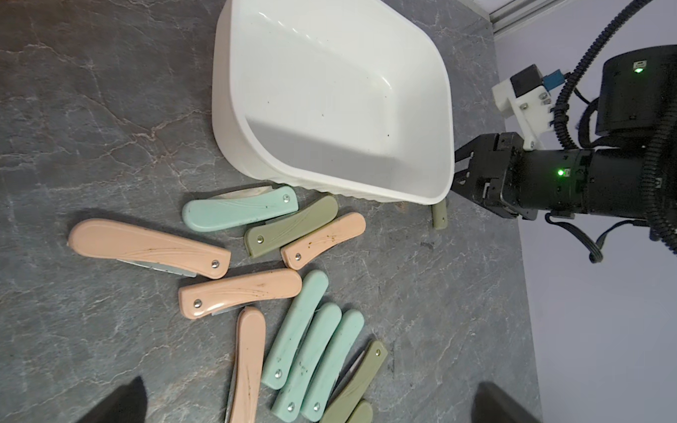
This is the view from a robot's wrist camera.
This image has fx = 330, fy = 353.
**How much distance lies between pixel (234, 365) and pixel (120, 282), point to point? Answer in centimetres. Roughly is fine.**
That's roughly 10 cm.

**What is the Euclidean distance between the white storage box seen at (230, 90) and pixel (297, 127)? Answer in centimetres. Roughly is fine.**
Somewhere around 12 cm.

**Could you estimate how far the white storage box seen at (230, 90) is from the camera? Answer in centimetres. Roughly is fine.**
It's about 20 cm away.

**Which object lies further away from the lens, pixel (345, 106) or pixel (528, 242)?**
pixel (528, 242)

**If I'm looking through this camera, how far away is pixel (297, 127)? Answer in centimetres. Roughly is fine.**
I'd say 31 cm.

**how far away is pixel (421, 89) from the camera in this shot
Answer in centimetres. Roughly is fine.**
About 38 cm from the camera.

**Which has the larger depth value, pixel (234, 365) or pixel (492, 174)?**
Looks like pixel (492, 174).

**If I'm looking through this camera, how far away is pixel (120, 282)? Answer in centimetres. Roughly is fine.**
20 cm.

